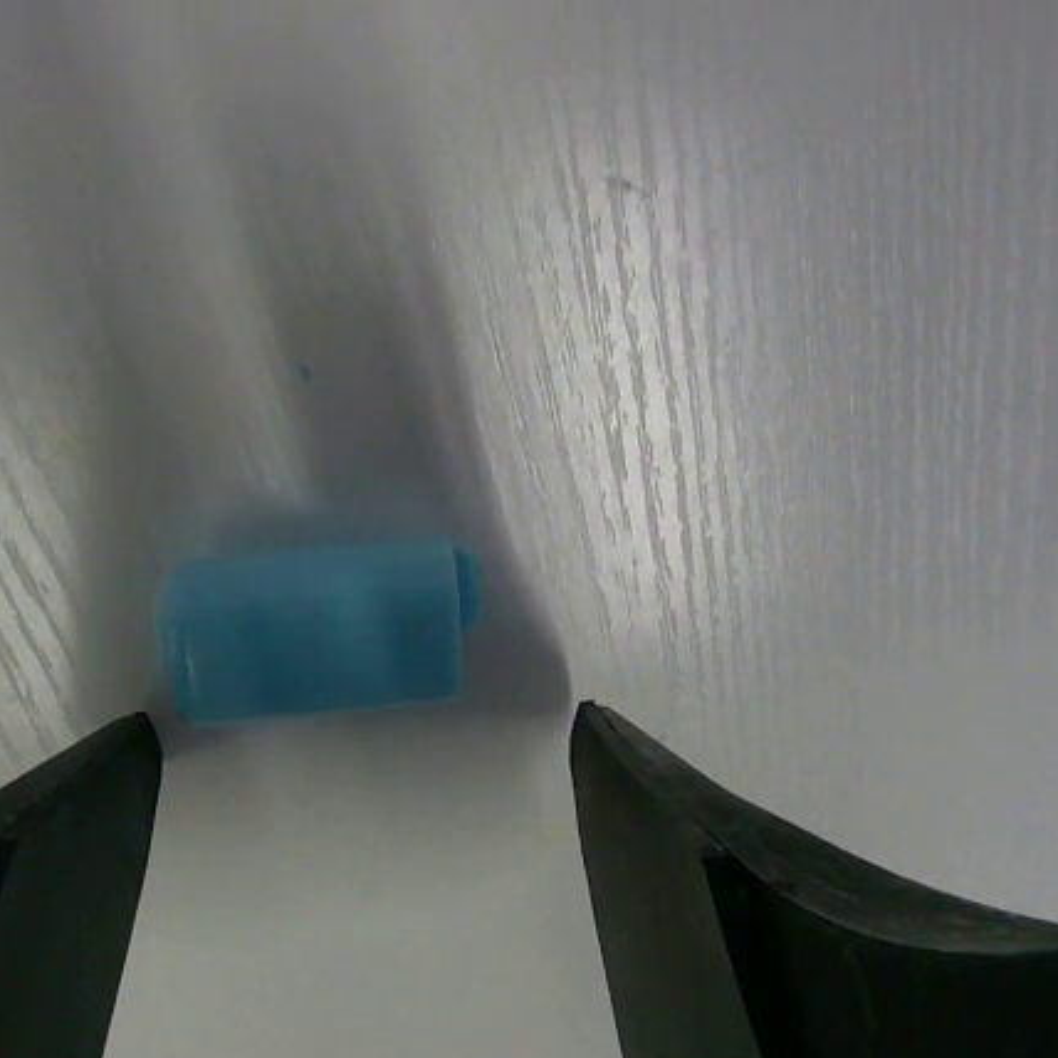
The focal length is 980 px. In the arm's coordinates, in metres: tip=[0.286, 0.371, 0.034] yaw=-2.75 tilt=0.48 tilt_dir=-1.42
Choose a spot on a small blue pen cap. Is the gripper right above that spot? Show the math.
Small blue pen cap: at (315, 636)
Going straight down, the gripper lands at: (359, 703)
Gap right in the image ≈ -0.006 m
Gap up in the image ≈ 0.019 m
Image right, in the arm's axes = (cos(yaw), sin(yaw)) = (cos(-2.75), sin(-2.75)) = (-0.924, -0.382)
Image up, in the arm's axes = (-sin(yaw), cos(yaw)) = (0.382, -0.924)
Move = gap right · image right + gap up · image up = -0.006 · (-0.924, -0.382) + 0.019 · (0.382, -0.924) = (0.013, -0.015) m
Goal = tip + move = (0.286, 0.371) + (0.013, -0.015) = (0.299, 0.356) m
Length of the move = √(0.013² + (-0.015)²) = 0.01985 m
Lined up (within 0.02 m)? 0.01985 < 0.02, so yes
